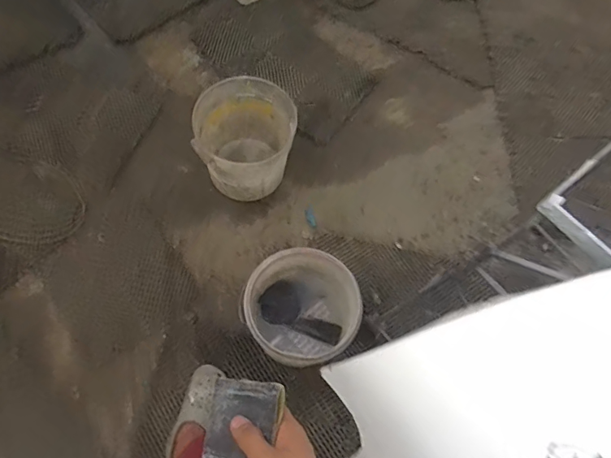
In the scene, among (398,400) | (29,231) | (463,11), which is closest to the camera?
(398,400)

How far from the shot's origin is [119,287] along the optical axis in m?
1.457

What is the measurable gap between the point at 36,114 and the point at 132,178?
0.424m

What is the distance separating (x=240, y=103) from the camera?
5.008ft

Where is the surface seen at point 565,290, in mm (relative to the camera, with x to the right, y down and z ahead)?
(289, 69, 537)

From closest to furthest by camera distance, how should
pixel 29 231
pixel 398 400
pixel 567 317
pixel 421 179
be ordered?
pixel 567 317
pixel 398 400
pixel 29 231
pixel 421 179

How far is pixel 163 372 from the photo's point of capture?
138.1 cm

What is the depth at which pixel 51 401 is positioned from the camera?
1.312m

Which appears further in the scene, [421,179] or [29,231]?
[421,179]

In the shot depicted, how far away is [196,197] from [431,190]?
33.13 inches

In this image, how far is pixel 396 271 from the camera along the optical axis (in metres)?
1.548

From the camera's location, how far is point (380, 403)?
0.629m

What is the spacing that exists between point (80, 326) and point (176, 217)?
1.521ft

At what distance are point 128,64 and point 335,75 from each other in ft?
2.598

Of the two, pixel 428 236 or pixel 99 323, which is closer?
pixel 99 323

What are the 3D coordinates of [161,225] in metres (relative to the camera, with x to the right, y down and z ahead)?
(-0.486, -0.012, 1.544)

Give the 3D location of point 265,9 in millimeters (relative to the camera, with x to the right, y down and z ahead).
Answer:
(-164, -882, 1900)

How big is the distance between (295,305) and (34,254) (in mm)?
878

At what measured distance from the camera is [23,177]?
61.26 inches

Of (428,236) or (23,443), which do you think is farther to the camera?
(428,236)

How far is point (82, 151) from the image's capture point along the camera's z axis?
1.621m

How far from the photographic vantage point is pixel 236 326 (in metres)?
1.440

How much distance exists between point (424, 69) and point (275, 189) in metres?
0.803
